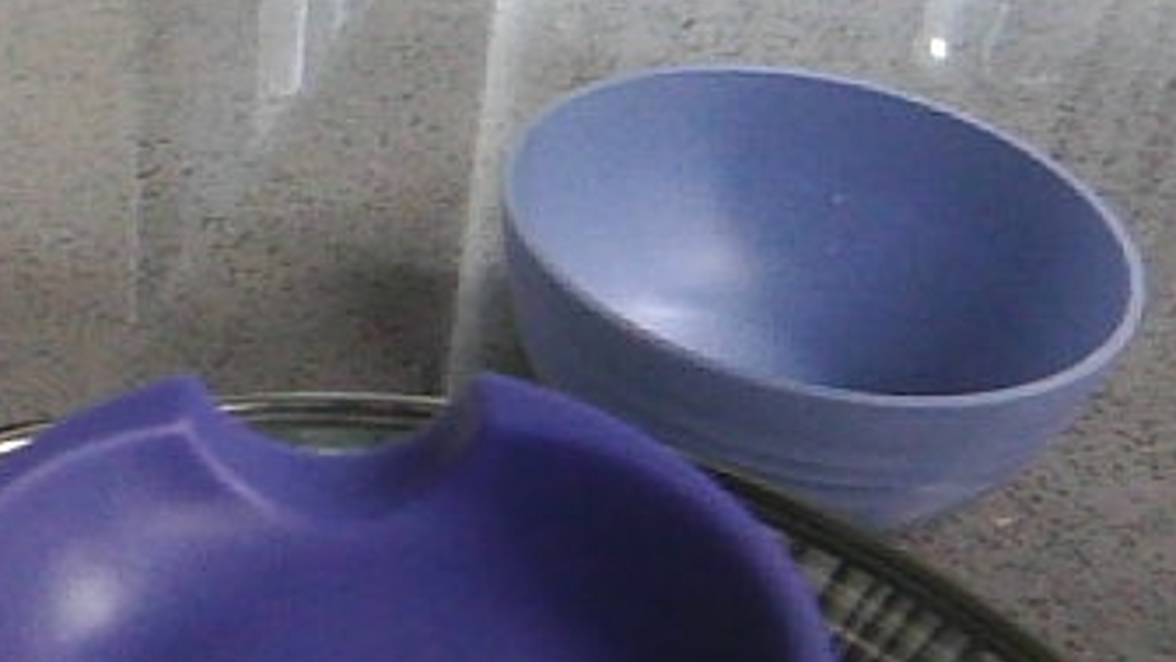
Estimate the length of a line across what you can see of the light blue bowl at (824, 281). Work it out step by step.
Physical span ~ 14.8 cm
Edges: (512, 159), (1093, 392)
Span in the image = sqrt((1093 - 512)**2 + (392 - 159)**2) = 626 px
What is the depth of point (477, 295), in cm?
49.0
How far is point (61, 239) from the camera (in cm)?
49.4
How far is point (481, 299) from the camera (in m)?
0.49
